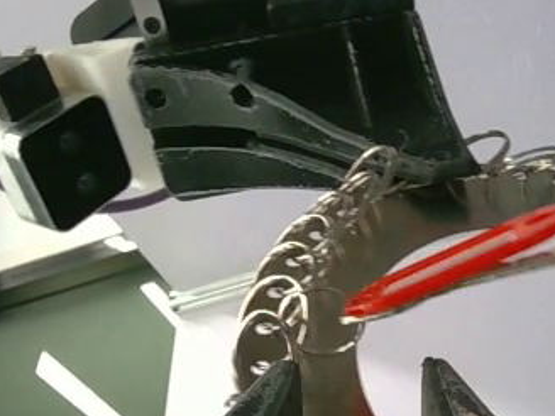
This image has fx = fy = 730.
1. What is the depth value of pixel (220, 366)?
108.1 cm
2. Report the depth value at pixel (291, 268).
18.6 cm
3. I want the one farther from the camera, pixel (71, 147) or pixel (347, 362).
pixel (71, 147)
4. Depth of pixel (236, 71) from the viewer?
25.2 cm
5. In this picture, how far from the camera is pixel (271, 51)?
25.4 cm
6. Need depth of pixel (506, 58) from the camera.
88.5 cm
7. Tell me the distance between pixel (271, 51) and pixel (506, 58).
70.4 cm
